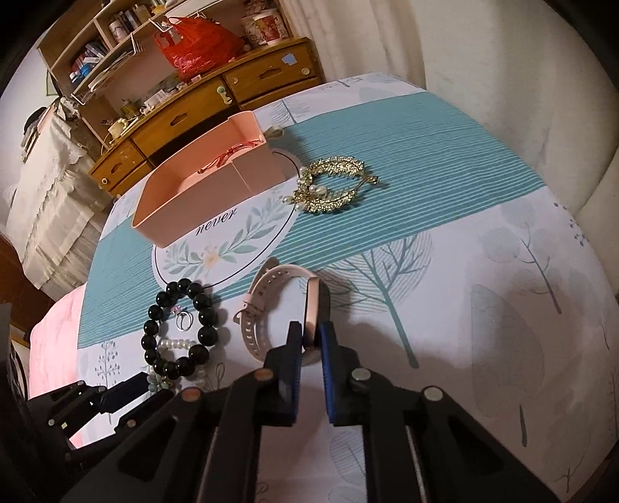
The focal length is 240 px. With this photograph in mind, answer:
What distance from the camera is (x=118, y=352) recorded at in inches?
7.52

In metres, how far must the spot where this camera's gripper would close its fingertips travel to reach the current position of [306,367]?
0.027

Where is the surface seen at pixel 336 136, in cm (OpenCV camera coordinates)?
(3.0, -15.0, 24.3)

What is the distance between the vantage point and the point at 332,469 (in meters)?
0.101

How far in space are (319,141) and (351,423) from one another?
0.872 ft

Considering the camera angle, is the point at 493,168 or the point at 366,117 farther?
the point at 366,117

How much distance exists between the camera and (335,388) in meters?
0.076

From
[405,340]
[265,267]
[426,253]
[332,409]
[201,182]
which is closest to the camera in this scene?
[332,409]

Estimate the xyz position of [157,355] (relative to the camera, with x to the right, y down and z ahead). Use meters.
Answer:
(-0.128, 0.074, 0.158)

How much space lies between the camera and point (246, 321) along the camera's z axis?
0.154 meters

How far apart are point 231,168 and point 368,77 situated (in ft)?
1.125

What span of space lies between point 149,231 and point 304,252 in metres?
0.176

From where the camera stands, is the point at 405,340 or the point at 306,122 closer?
the point at 405,340

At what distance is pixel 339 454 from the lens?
10.5cm

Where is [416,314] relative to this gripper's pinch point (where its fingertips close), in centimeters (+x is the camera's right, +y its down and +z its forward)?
(6.4, -0.7, 0.3)

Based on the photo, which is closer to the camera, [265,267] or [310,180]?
[265,267]

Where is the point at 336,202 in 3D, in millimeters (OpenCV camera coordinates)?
(21, -51, 183)

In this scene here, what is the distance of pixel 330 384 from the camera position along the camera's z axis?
78mm

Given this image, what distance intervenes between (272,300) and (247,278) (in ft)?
0.106

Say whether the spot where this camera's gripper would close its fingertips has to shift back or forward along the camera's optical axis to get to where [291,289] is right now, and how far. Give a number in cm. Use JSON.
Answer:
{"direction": "forward", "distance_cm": 3.7}

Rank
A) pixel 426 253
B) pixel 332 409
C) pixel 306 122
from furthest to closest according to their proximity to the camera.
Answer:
pixel 306 122, pixel 426 253, pixel 332 409

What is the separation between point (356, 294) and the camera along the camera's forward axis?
5.93 inches

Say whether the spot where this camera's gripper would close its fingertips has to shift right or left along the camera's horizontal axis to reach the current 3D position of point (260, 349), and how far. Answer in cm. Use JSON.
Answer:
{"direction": "left", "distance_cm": 3.4}

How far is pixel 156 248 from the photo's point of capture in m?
0.246

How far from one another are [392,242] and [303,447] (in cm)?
14.8

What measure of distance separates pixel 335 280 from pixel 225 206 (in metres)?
0.143

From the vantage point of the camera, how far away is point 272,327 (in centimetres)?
15.6
